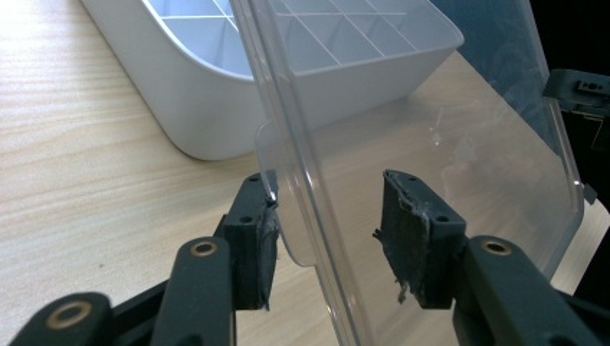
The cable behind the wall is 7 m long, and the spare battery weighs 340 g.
Is the camera more than 80 cm away from the spot at pixel (590, 264)? Write 1 for yes and 0 for no. Answer: 0
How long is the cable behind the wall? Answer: 7 m
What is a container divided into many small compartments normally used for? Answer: It is normally used to keep small items sorted and separate.
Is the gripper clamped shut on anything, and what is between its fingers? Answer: It isn't clamped shut; its fingers are open on either side of the edge of a clear plastic piece.
Estimate how far from the lens the spot at pixel (538, 62) is. (in cm) Answer: 28.1 cm.
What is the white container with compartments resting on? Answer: A light wood-grain surface
Check which of the spot at pixel (466, 263) and the spot at pixel (381, 302) is farther from the camera. Answer: The spot at pixel (381, 302).
Estimate the distance between the camera and the box near (216, 108). (in cm) Answer: 16.7 cm.
